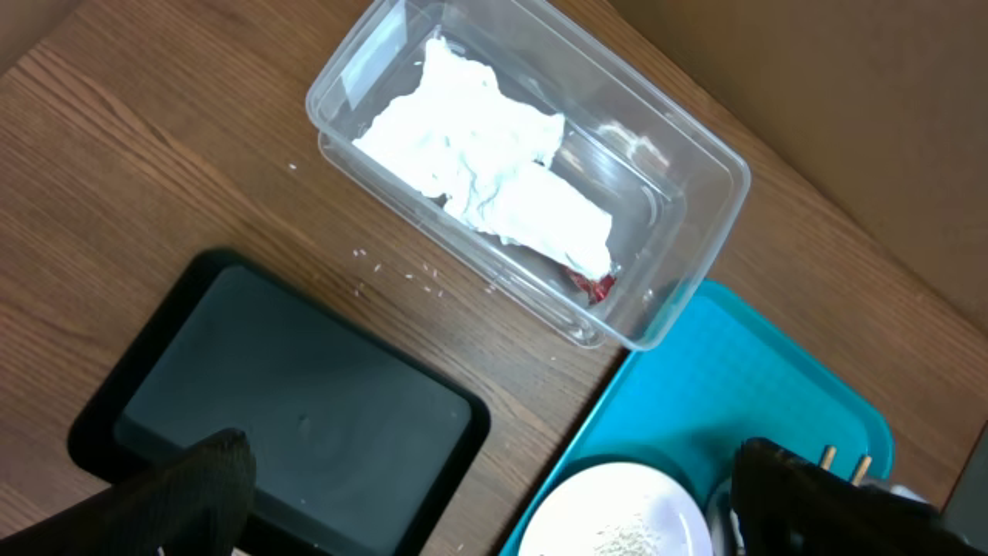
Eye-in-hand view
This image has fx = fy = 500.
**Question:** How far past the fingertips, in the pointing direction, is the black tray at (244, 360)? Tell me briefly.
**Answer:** Estimated 272 mm.

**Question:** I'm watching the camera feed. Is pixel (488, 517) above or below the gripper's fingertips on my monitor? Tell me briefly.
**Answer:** In the frame, pixel (488, 517) is below the gripper's fingertips.

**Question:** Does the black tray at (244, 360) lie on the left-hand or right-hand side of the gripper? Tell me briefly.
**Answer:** Easy: left.

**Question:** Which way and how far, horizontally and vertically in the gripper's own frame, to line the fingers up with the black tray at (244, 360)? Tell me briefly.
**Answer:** Move 210 mm to the left and 171 mm down.

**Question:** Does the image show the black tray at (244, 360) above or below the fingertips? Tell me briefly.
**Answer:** The black tray at (244, 360) appears above the fingertips in the image.

